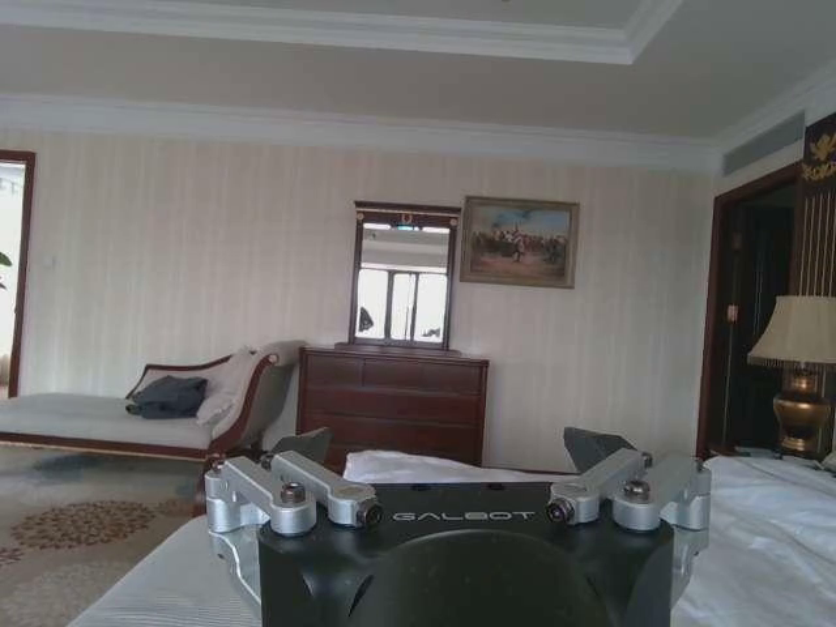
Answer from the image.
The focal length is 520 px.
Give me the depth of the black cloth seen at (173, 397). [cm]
303.9 centimeters.

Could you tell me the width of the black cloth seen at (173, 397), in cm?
25.5 centimeters.

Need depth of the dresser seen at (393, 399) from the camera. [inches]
124.0 inches.

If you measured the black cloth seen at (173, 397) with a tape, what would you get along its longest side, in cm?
40.6 centimeters.

